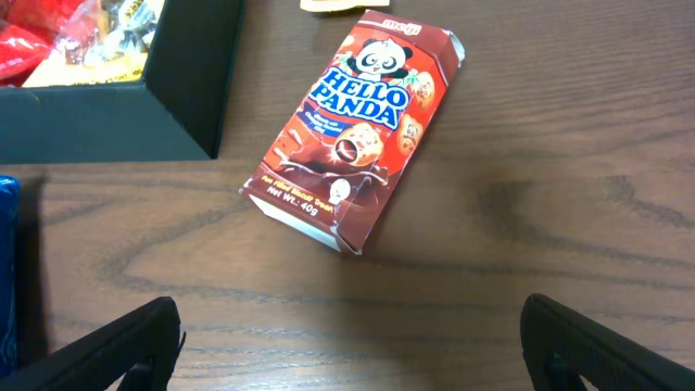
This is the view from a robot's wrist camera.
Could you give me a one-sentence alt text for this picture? A snack box with a cartoon panda lies on a brown table near a dark container of wrapped items, with black gripper fingers in the foreground.
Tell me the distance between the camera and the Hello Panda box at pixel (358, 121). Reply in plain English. The Hello Panda box at pixel (358, 121) sits 19 cm from the camera.
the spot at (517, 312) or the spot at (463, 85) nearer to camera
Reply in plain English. Between the spot at (517, 312) and the spot at (463, 85), the one that comes first in depth is the spot at (517, 312).
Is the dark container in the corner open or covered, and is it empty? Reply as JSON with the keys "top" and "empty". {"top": "open", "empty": false}
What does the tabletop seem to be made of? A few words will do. Wood with a visible grain
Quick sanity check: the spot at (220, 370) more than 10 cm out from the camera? Yes.
